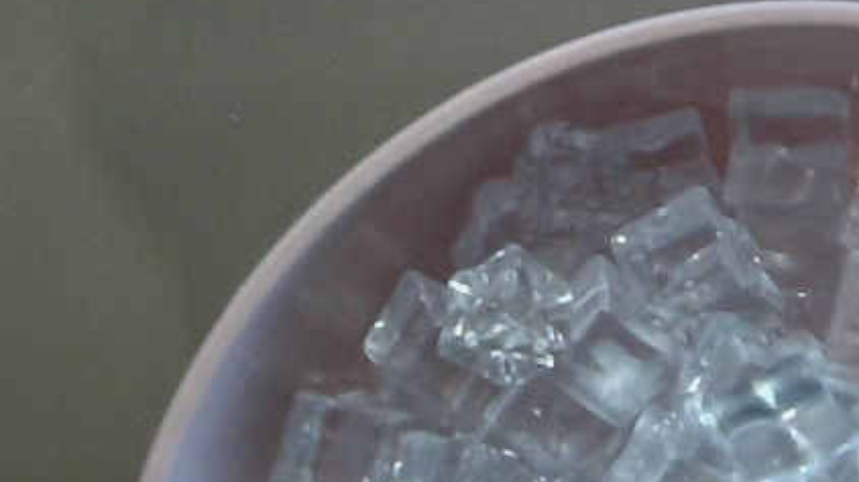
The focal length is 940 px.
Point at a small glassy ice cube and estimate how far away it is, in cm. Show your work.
Pixel: (334, 438)
Edge pixels: (284, 434), (373, 463)
Apparent span = √((373 − 284)² + (463 − 434)²) = 94 px
True span ≈ 1.8 cm
Depth = focal length × true span ÷ apparent span = 940 × 1.8 ÷ 94 = 18.0 cm
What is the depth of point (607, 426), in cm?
18.4
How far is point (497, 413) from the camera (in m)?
0.182
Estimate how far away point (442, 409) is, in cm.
18.3
